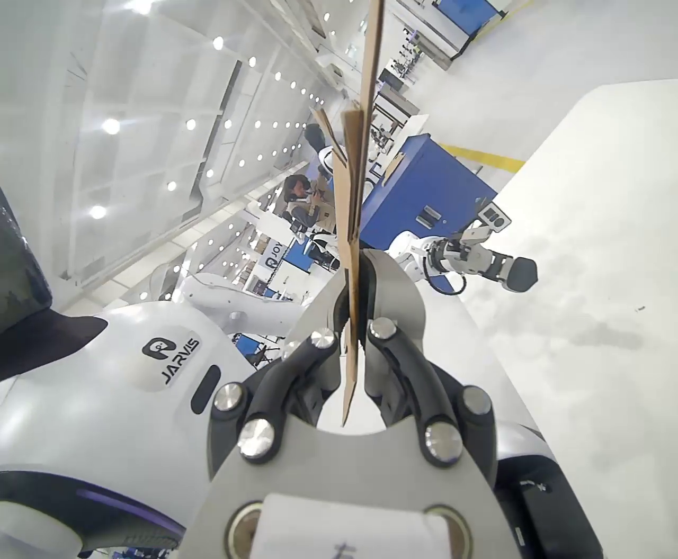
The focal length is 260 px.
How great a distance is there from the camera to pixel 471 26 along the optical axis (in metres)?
4.351

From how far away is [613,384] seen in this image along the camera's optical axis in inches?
11.98

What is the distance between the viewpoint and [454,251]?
1.382 ft

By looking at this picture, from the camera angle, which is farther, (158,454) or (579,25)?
(579,25)

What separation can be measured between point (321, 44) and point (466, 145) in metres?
5.205

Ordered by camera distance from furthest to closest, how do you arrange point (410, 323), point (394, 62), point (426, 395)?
point (394, 62), point (410, 323), point (426, 395)

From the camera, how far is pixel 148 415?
0.813 feet

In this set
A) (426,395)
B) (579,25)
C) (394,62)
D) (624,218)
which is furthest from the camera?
(394,62)

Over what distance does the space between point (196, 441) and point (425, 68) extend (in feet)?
22.246

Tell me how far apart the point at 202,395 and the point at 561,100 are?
2731 millimetres

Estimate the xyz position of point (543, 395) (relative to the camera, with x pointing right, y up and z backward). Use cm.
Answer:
(28.9, -18.5, -36.9)

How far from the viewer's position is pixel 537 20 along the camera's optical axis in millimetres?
2865

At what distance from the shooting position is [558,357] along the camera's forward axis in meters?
0.377

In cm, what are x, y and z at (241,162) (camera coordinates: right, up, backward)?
(-237.9, 243.2, -561.5)

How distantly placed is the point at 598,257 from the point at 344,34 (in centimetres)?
738.5

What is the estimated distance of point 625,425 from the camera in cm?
27.3

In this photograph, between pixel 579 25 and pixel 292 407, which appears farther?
pixel 579 25

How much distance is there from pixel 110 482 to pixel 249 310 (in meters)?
0.343

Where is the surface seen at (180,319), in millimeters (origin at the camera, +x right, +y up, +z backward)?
(-238, -70, -352)

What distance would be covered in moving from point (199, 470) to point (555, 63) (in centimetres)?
338.9

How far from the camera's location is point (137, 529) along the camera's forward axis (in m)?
0.227

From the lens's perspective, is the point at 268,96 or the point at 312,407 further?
the point at 268,96

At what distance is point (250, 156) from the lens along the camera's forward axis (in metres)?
5.668
